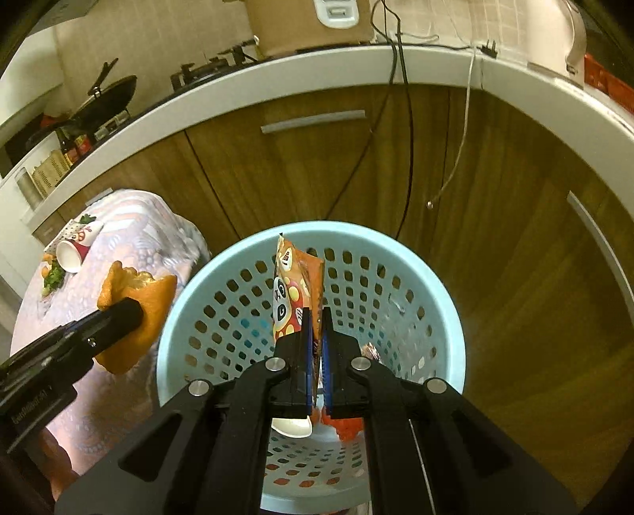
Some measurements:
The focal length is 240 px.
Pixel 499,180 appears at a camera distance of 10.3 inches.
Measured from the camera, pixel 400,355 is 10.7 inches away.
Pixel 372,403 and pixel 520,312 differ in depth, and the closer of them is pixel 372,403.
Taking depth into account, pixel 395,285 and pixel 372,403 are 7.5 inches apart.
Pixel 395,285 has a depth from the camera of 9.4 inches.
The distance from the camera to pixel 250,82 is 9.6 inches.
